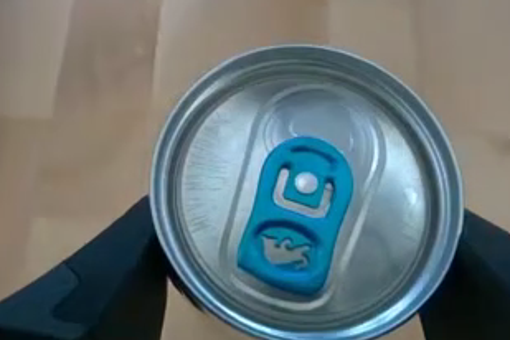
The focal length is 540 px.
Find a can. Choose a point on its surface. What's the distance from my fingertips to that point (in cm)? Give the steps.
Where the fingertips would meet: pixel (272, 217), depth ≈ 11.0 cm
Can: pixel (307, 190), depth ≈ 8.6 cm
Forward = object depth − fingertip depth = 8.6 − 11.0 = -2.4 cm
Right of the fingertips ≈ 0.3 cm
Down from the fingertips ≈ -0.8 cm
Distance = √(forward² + right² + down²) = √((-2.4)² + 0.3² + (-0.8)²) = 2.5 cm
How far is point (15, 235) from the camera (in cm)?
24.1
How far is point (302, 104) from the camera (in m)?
0.091
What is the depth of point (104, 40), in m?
0.285
